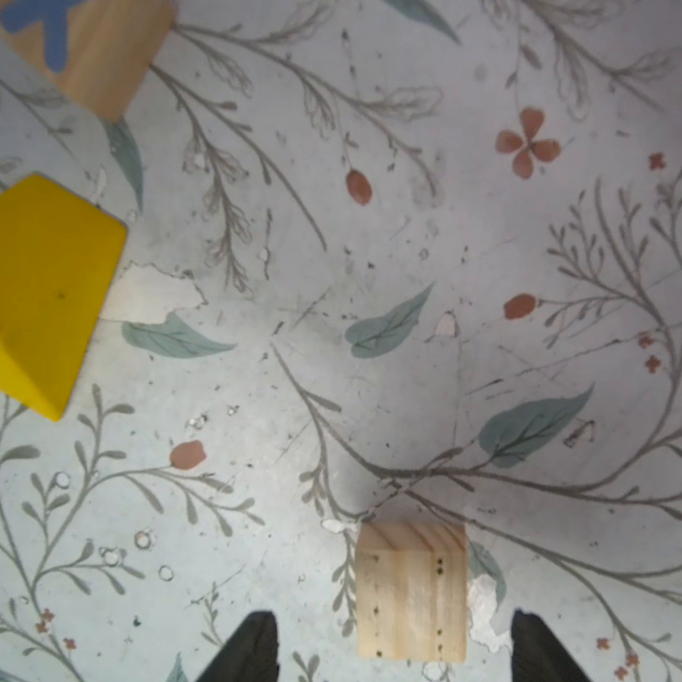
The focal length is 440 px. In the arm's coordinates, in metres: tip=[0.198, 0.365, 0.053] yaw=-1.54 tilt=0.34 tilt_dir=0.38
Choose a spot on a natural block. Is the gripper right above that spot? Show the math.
Natural block: pixel (409, 557)
Spot straight below the gripper: (399, 584)
Offset right in the picture ≈ 0.002 m
Offset up in the picture ≈ 0.007 m
Picture right, in the arm's axes = (cos(yaw), sin(yaw)) = (cos(-1.54), sin(-1.54)) = (0.031, -1.000)
Picture up, in the arm's axes = (-sin(yaw), cos(yaw)) = (1.000, 0.031)
Move = offset right * picture right + offset up * picture up = 0.002 * (0.031, -1.000) + 0.007 * (1.000, 0.031) = (0.007, -0.002) m
New position = tip + move = (0.198, 0.365) + (0.007, -0.002) = (0.205, 0.363) m
Distance to move = sqrt(0.007^2 + (-0.002)^2) = 0.007 m
Lined up (within 0.02 m)? 0.007 < 0.02, so yes
